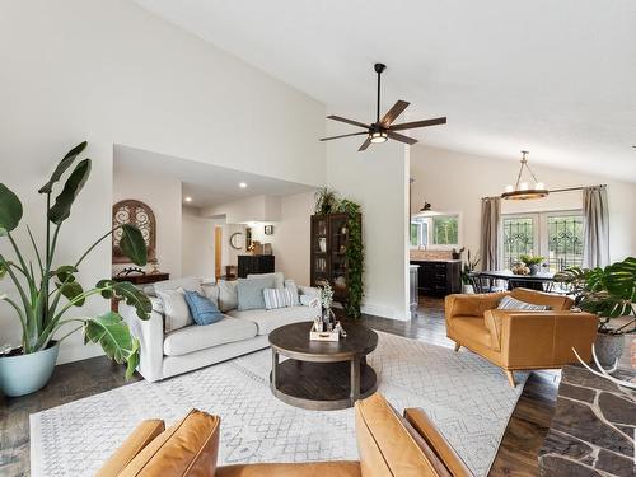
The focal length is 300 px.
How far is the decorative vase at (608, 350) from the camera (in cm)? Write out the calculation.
Endpoints: (609, 333), (609, 367)
Real size ≈ 26.6 cm
Size in pixels = 367 - 333 = 34 px
Depth = focal length · real size / size in pixels = 300 · 26.6 / 34 = 234.7 cm
